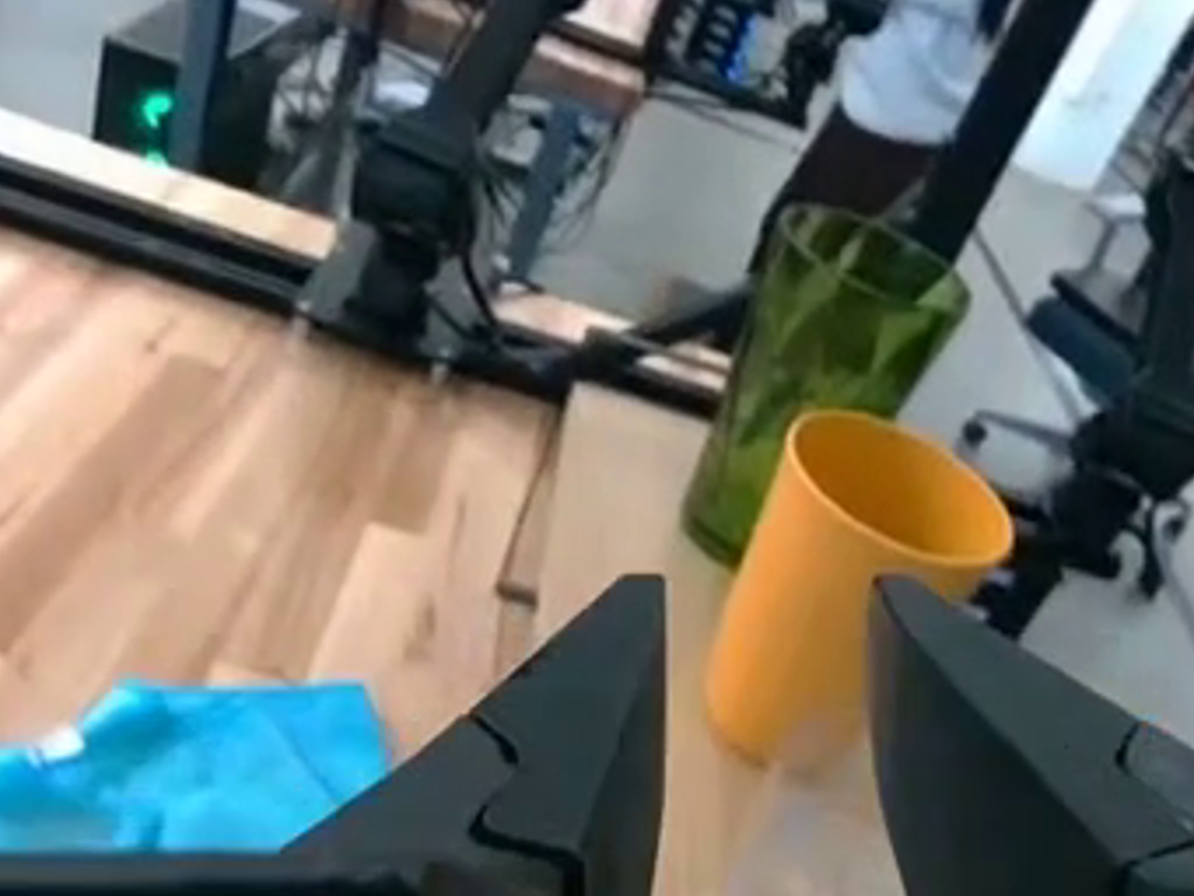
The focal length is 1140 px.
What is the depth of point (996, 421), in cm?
289.9
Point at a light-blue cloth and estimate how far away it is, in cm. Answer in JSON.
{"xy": [194, 771], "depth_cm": 50.6}
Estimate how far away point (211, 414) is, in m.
0.735
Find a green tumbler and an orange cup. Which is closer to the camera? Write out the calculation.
Green tumbler: at (863, 302), depth: about 47.4 cm
Orange cup: at (793, 624), depth: about 39.8 cm
Compare the depths: 39.8 < 47.4
Closer: orange cup
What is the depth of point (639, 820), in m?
0.083
